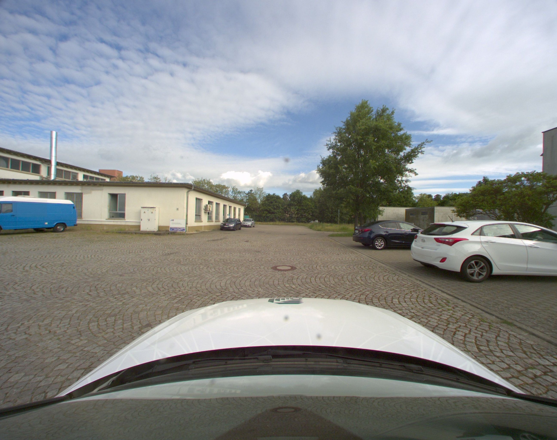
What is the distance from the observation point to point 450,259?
5.05 m

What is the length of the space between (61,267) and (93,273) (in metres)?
1.42

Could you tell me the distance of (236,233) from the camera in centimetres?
1989

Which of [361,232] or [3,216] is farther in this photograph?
[3,216]

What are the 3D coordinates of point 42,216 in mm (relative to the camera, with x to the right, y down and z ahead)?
(-16565, -142, 14365)

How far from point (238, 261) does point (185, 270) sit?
170cm

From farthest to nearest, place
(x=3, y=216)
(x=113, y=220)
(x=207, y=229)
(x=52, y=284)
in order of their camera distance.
(x=207, y=229) → (x=113, y=220) → (x=3, y=216) → (x=52, y=284)

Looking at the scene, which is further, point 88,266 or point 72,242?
point 72,242

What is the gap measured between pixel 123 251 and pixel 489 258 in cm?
1244

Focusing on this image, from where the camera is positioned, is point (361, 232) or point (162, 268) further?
point (361, 232)

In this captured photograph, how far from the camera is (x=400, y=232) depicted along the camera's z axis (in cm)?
1016

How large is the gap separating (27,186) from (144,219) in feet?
37.5

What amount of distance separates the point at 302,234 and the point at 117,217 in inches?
661

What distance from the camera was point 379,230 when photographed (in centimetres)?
1021

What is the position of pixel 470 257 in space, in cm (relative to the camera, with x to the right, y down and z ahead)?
(448, 91, 497)

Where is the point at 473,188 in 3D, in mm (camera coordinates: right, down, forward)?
(12077, -1896, 13194)

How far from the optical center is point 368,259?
25.3 feet

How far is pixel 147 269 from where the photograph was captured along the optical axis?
19.9ft

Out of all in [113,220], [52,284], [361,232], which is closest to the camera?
[52,284]

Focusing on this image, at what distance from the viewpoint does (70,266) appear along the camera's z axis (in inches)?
247

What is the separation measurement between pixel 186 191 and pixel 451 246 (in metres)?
18.3

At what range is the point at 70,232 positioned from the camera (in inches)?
594

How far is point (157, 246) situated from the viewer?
411 inches
